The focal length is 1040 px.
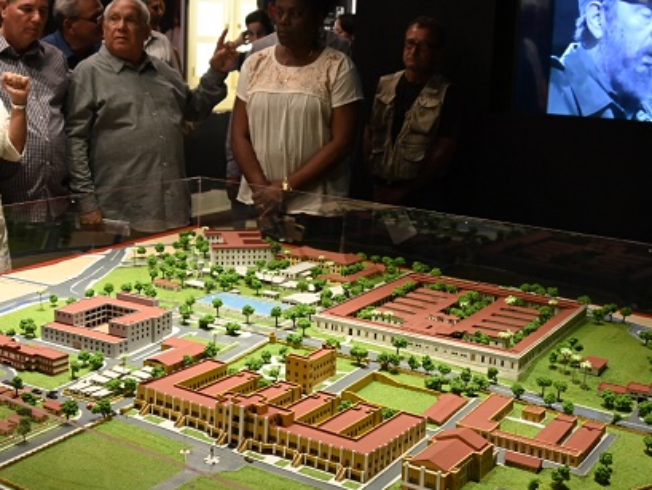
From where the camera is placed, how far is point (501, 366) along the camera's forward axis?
2998mm

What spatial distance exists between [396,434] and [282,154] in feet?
7.68

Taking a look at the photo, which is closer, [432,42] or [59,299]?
[59,299]

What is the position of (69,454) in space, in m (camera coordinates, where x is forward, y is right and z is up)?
(2.07, -0.52, -0.42)

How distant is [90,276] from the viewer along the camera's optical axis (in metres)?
3.60

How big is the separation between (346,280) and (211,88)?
4.25 ft

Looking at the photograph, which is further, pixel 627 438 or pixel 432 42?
pixel 432 42

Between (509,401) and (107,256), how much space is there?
5.82 ft

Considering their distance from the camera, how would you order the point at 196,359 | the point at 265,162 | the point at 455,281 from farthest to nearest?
the point at 265,162 > the point at 455,281 > the point at 196,359

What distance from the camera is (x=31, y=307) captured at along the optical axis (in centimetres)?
324

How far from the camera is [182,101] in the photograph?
4.52 meters

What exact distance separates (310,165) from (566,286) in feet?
4.29

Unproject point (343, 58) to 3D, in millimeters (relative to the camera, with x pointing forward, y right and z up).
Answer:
(4465, 75, 808)

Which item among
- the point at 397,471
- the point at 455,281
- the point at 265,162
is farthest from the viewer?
the point at 265,162

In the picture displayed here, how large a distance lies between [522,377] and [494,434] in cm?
54

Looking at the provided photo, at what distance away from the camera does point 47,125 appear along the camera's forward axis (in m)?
4.25

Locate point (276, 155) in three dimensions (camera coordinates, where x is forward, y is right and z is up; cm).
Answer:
(455, -22, 39)

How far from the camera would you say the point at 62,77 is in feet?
14.2

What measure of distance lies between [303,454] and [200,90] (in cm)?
260

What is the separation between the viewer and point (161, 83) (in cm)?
435

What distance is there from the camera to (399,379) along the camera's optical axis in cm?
290

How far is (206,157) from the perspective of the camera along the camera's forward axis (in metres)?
8.60

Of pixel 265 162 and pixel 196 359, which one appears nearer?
pixel 196 359
